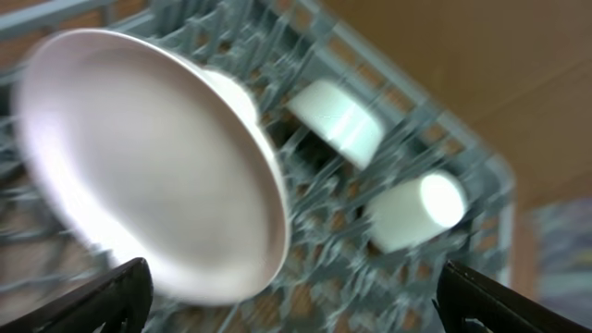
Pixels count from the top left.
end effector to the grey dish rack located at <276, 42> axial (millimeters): 357
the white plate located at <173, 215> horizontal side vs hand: left
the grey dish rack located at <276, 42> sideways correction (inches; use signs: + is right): -1.0
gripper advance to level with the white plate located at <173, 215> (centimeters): 10.6
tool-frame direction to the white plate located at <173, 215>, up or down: down
